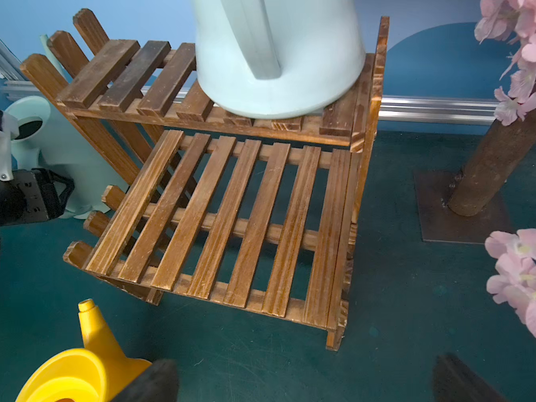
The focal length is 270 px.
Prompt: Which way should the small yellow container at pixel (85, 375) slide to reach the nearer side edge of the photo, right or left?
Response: left

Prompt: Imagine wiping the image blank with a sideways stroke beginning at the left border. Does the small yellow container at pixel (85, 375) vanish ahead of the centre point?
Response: yes

